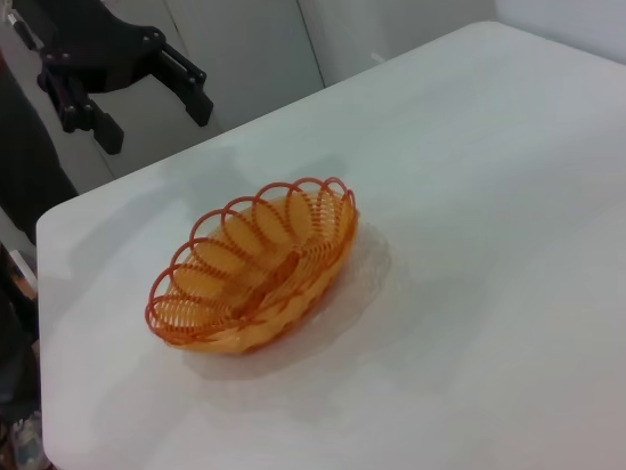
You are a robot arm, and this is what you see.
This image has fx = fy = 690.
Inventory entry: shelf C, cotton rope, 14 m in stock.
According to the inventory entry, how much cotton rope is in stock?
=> There are 14 m of cotton rope in stock.
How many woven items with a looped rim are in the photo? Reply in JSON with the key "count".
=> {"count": 1}
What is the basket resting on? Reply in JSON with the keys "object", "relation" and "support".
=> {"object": "basket", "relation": "on", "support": "white table"}
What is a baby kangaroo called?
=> A joey
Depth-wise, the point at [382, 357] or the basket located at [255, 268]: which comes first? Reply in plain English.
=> Comparing how far the point at [382, 357] and the basket located at [255, 268] are from the camera, the nearer is the point at [382, 357].
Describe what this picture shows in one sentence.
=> An empty orange-tan woven basket with a looped reddish rim sits on a white tabletop, with a black gripper at the upper left.
